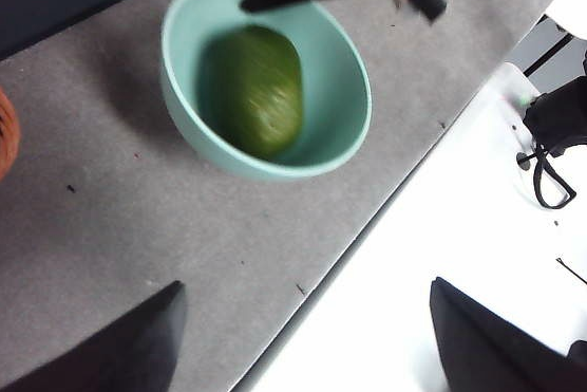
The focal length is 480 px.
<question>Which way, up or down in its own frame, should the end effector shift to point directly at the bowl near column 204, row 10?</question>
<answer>Up.</answer>
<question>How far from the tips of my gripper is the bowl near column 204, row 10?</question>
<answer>Approx. 0.201 m.</answer>
